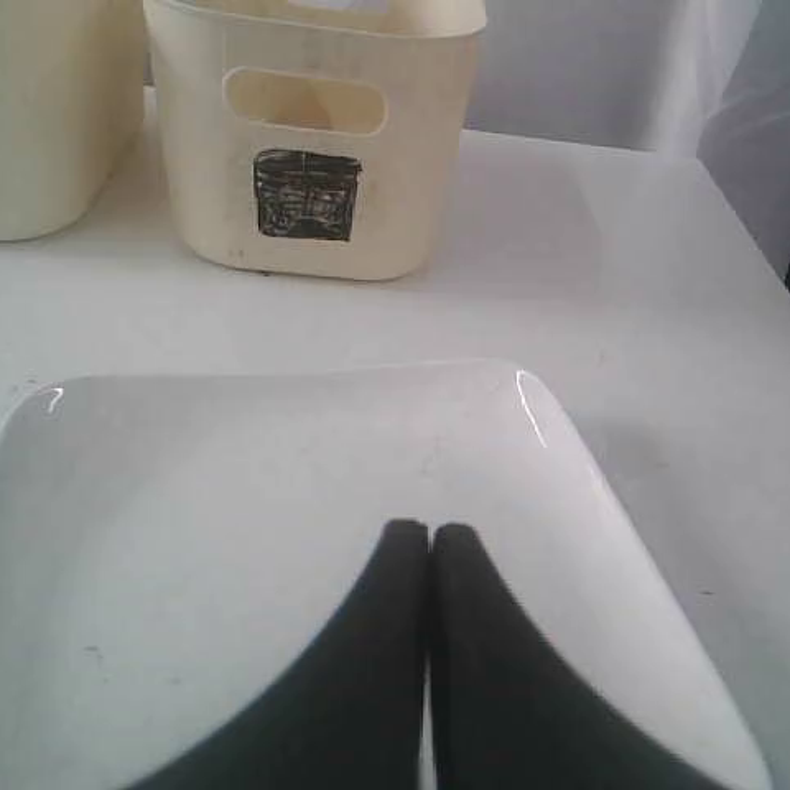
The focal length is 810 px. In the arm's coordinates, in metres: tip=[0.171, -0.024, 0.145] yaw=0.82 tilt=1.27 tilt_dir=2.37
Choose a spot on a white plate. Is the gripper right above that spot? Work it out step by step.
White plate: pixel (171, 530)
Spot straight below the gripper: below the picture
Error right in the picture: about -0.089 m
Error up in the picture: about 0.144 m
Picture right, in the arm's axes = (cos(yaw), sin(yaw)) = (cos(0.82), sin(0.82)) = (0.682, 0.731)
Picture up, in the arm's axes = (-sin(yaw), cos(yaw)) = (-0.731, 0.682)
Move = error right * picture right + error up * picture up = -0.089 * (0.682, 0.731) + 0.144 * (-0.731, 0.682) = (-0.166, 0.033) m
Goal = tip + move = (0.171, -0.024) + (-0.166, 0.033) = (0.005, 0.009) m
Length of the move = sqrt((-0.166)^2 + 0.033^2) = 0.169 m
Lined up (within 0.02 m)? 0.169 >= 0.02, so no
